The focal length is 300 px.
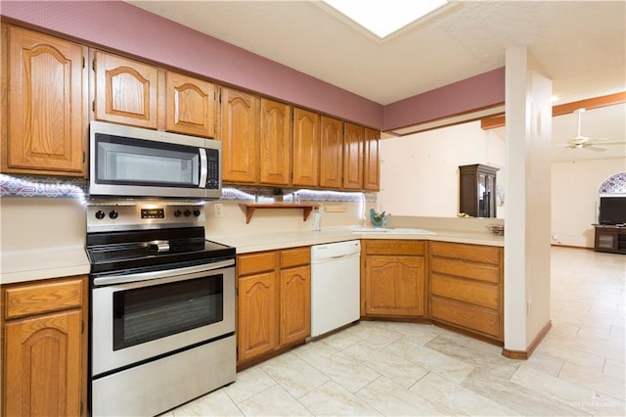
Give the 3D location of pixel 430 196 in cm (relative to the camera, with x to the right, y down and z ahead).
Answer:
(201, -21, 505)

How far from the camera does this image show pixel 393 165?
14.0ft

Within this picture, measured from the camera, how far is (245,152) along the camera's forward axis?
8.08ft

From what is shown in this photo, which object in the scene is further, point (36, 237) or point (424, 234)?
point (424, 234)

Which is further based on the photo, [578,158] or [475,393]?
[578,158]

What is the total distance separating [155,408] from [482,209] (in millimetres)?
5653

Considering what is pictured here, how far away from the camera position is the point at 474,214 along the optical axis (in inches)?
208

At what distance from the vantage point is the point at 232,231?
2.67 metres

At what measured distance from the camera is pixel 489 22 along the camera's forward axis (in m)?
2.02

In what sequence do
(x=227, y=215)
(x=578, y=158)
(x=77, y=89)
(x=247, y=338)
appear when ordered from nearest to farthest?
(x=77, y=89) → (x=247, y=338) → (x=227, y=215) → (x=578, y=158)

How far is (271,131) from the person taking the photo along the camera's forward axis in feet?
8.62

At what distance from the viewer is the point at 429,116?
3182 millimetres

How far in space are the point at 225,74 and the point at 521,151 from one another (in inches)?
93.7

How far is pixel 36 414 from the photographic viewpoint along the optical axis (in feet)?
4.63

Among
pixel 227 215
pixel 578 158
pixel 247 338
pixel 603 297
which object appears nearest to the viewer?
pixel 247 338

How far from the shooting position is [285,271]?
2.37 metres

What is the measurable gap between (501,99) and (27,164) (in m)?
3.43

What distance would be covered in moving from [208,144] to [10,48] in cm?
109

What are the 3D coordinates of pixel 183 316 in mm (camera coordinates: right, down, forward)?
(-799, 666, 1831)

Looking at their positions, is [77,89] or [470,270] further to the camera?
[470,270]

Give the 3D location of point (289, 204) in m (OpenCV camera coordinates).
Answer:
(-0.23, -0.04, 2.86)

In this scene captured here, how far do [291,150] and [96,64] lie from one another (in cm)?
152

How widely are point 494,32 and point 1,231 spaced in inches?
135
